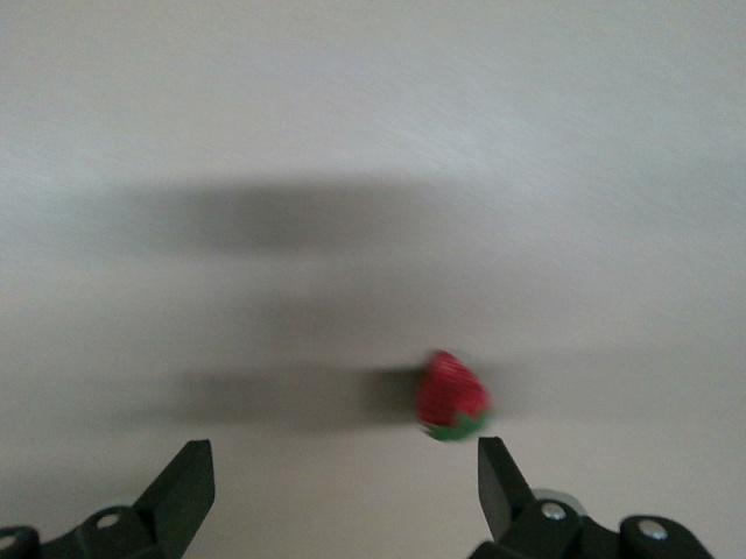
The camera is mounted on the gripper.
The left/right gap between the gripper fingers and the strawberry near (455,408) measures 1.7 inches right.
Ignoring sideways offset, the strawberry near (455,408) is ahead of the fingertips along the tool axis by 0.8 inches.
